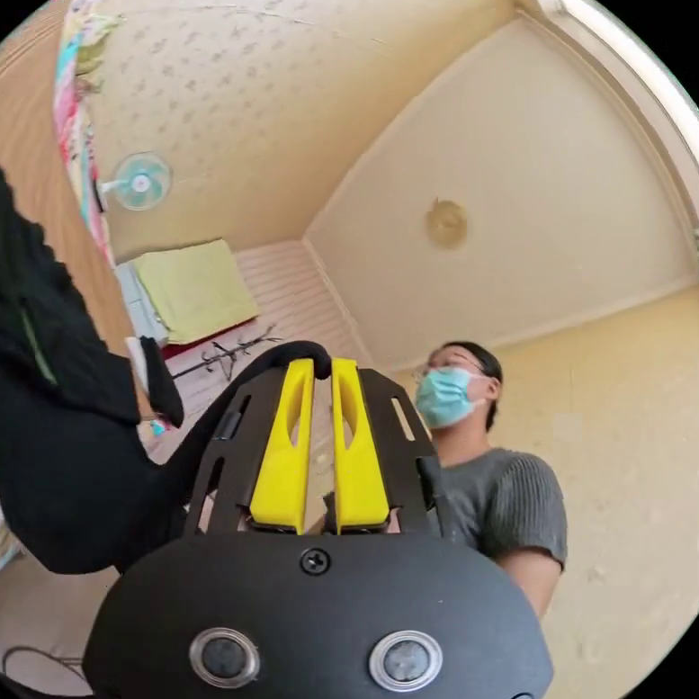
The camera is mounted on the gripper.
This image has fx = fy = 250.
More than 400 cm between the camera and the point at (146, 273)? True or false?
false

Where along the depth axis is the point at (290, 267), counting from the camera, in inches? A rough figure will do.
I'd estimate 170 in.

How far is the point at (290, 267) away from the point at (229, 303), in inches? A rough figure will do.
The distance is about 60 in.

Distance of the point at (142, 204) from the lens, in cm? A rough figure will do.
Close to 148 cm.

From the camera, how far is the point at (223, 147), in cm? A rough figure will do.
Maybe 194 cm.

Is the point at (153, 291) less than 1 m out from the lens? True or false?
false

